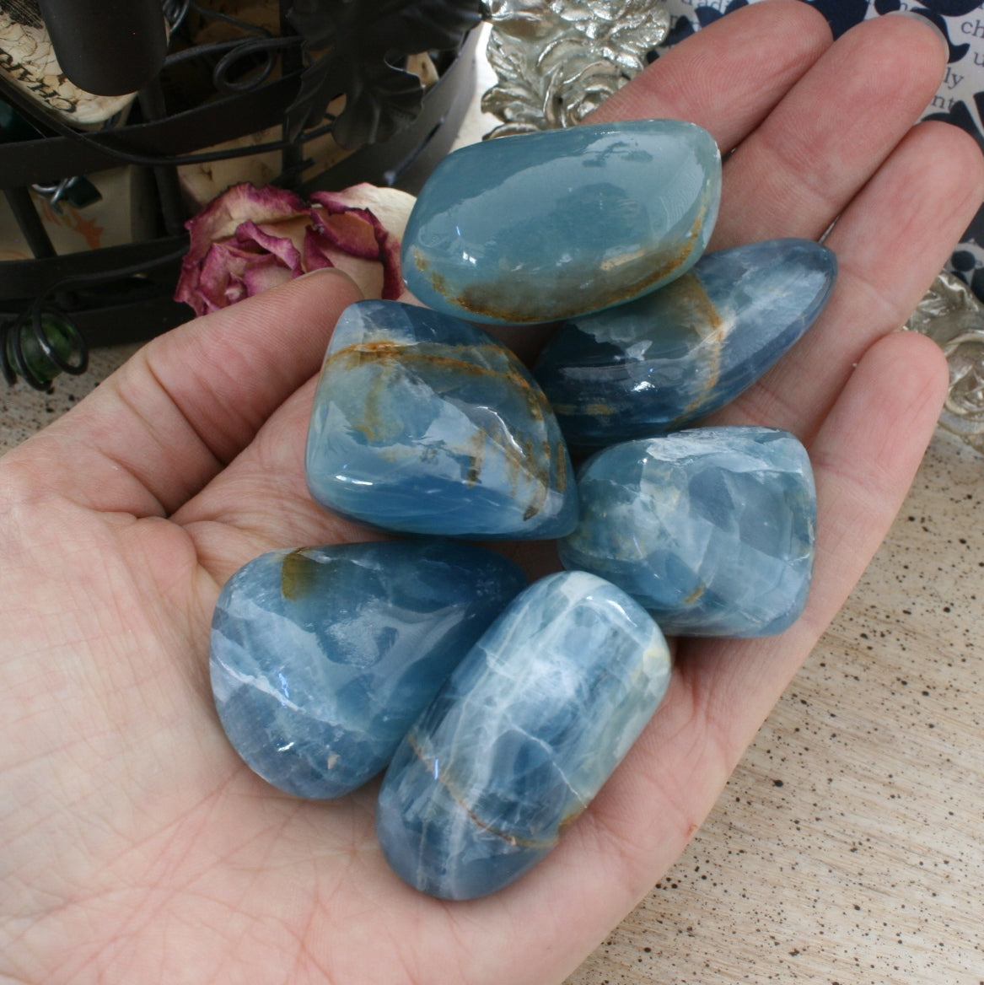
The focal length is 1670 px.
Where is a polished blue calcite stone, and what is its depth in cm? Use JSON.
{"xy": [521, 737], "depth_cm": 22.8}
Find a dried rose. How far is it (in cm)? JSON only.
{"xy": [293, 242], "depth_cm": 29.1}
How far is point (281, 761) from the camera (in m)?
0.235
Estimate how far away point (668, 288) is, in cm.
26.5
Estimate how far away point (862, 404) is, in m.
0.268
